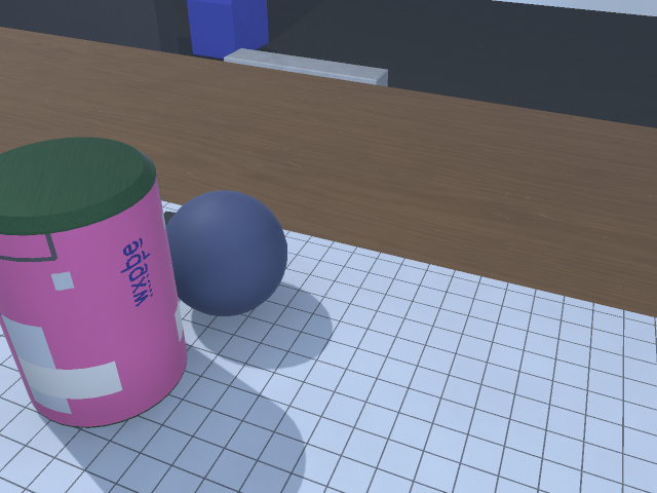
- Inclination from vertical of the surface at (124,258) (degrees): 0 degrees
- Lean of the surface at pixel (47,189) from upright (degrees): 90 degrees
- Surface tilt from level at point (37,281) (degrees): 90 degrees
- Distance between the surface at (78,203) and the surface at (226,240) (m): 0.086 m
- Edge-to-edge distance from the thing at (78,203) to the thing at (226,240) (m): 0.004 m
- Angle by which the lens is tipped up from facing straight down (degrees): 56 degrees
